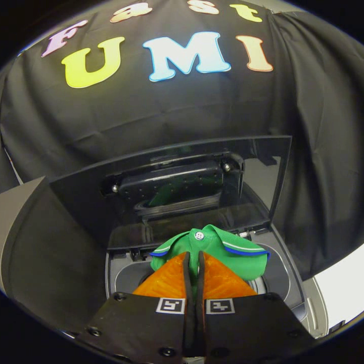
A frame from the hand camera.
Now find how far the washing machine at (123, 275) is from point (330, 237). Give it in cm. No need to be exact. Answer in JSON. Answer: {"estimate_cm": 96}
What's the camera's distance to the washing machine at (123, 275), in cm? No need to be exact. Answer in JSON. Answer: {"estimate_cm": 29}
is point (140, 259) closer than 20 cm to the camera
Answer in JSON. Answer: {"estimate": false}
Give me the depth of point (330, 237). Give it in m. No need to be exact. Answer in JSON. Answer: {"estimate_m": 0.53}
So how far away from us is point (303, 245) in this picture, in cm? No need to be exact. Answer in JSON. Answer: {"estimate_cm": 73}
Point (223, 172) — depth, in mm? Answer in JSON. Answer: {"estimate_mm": 209}
